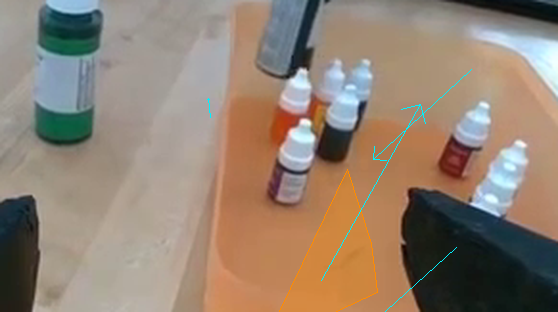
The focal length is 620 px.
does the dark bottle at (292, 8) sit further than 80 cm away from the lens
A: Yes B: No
B
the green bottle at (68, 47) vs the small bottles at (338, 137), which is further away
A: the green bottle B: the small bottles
B
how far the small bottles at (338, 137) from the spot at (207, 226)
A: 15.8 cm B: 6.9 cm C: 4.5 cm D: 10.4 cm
D
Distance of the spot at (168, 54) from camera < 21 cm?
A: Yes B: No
B
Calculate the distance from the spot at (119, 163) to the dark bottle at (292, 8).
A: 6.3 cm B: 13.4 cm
B
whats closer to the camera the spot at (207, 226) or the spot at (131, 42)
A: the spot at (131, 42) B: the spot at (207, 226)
B
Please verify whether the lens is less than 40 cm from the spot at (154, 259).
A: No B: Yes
B
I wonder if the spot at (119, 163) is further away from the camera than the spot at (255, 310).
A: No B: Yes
B
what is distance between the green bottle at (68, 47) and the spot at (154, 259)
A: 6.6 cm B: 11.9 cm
B
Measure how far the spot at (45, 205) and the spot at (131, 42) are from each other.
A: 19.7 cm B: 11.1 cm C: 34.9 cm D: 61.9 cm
A
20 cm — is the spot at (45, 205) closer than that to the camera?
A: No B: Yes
A
